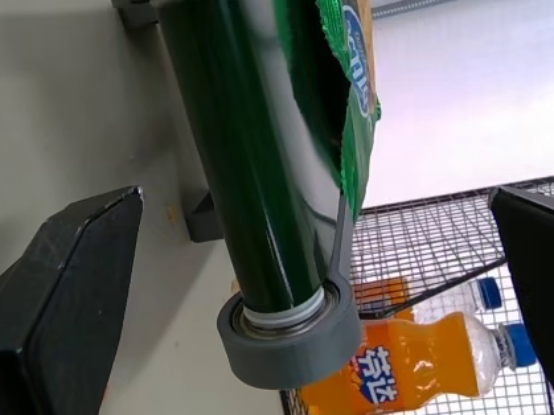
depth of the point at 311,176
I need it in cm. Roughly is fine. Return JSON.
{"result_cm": 15}
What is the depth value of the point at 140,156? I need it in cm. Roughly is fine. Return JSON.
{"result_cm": 20}
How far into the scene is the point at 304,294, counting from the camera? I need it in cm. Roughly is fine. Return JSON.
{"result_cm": 15}
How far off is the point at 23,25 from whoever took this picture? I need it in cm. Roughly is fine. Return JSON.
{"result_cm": 15}
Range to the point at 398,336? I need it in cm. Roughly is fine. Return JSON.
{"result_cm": 37}
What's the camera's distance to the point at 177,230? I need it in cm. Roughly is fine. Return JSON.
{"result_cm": 22}
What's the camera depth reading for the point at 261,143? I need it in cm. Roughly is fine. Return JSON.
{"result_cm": 14}
